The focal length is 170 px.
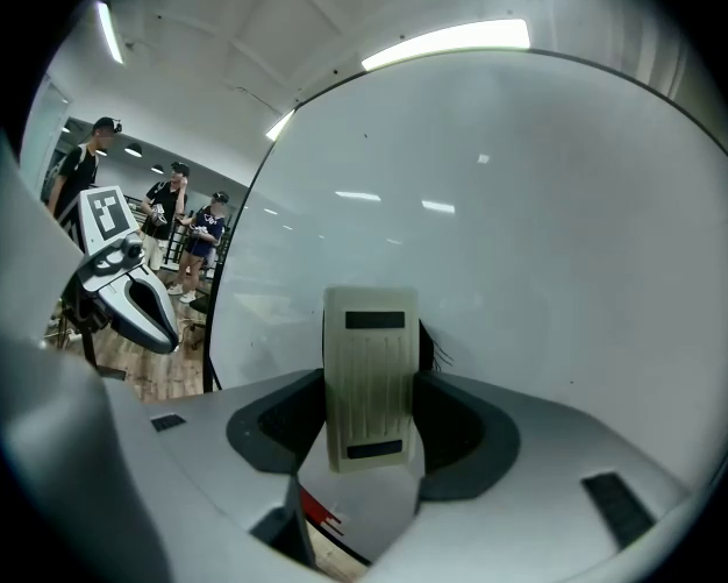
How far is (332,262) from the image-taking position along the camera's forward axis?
21.1cm

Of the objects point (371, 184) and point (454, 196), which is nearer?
point (454, 196)

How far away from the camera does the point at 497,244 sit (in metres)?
0.119

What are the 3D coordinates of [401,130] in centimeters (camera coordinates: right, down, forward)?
(4.9, -21.1, 17.8)

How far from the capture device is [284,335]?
0.813 feet

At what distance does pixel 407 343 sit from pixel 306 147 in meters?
0.415

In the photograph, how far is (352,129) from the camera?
22.8 cm

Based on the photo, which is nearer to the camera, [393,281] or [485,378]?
[485,378]

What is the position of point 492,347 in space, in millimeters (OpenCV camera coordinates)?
(98, 43, 113)

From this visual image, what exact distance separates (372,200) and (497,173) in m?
0.133

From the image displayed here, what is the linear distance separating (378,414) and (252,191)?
1.945 ft

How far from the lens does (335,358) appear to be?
9.2 centimetres

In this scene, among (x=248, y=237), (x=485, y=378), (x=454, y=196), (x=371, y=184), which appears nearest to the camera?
(x=485, y=378)

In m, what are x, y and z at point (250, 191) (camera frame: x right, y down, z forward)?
(-0.342, -0.299, 0.431)

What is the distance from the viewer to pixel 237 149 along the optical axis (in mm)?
2973

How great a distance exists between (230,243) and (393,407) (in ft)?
1.940

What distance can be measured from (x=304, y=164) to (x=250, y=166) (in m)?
5.314

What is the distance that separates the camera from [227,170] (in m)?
3.314

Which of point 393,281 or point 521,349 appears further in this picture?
point 393,281

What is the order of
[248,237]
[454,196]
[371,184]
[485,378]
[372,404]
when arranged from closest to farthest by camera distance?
[372,404] < [485,378] < [454,196] < [371,184] < [248,237]

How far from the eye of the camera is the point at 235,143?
9.215ft

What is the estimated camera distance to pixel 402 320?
0.319 feet

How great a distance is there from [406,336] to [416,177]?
6.48 inches
